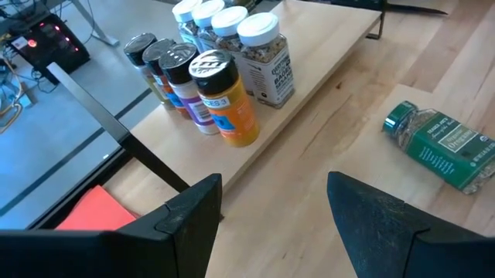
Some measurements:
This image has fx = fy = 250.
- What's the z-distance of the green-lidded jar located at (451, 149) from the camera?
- 23.9 centimeters
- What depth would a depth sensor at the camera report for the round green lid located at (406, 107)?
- 28.4 centimeters
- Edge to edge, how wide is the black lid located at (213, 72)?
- 4.0 centimeters
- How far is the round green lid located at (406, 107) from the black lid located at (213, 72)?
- 22.1 centimeters
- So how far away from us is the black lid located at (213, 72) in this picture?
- 22.5 centimeters
